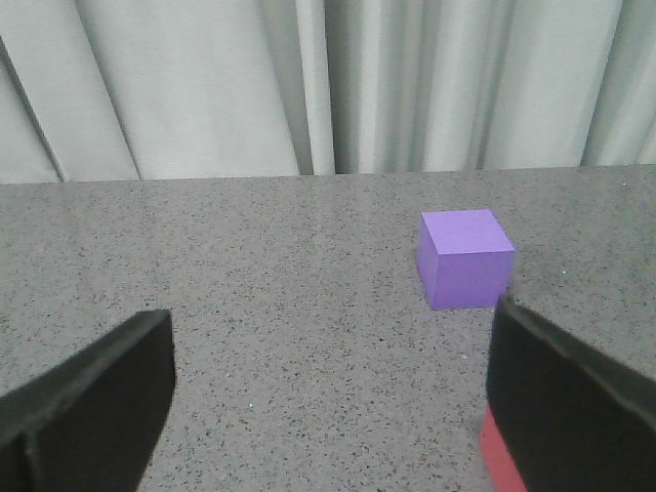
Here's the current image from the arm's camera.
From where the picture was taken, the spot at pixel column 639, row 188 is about 0.58 metres away.
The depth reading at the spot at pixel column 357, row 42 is 0.57 metres.
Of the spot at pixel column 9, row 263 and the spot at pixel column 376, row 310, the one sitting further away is the spot at pixel column 9, row 263.
